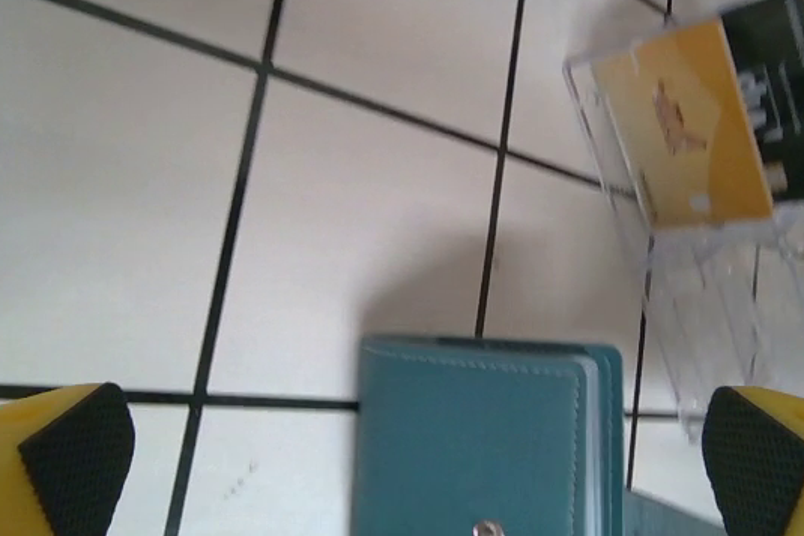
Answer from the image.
Q: how far do my fingers have to go to hit the dark grey card at 800,89, each way
In cm, please.
A: Move 15.2 centimetres right, 0.7 centimetres up and 15.9 centimetres forward.
Q: Please check if the fingers are aligned to the tan card at 690,126 within 4.7 centimetres.
A: No.
